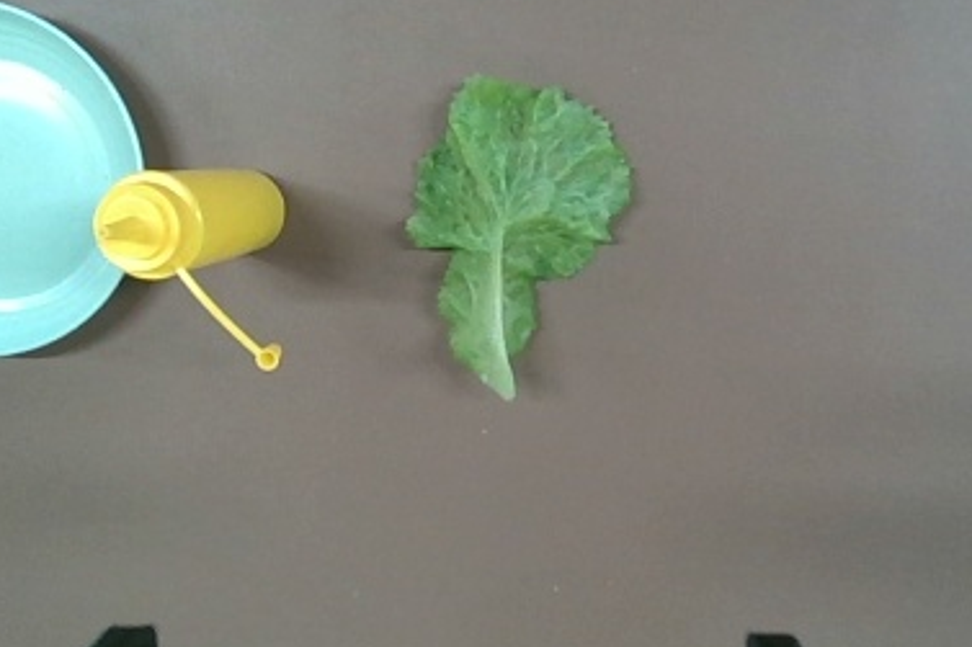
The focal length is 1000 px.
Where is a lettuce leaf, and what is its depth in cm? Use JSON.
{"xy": [516, 202], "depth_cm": 54.5}
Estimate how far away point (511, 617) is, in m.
0.60
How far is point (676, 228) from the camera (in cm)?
56.7
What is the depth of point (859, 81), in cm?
55.1
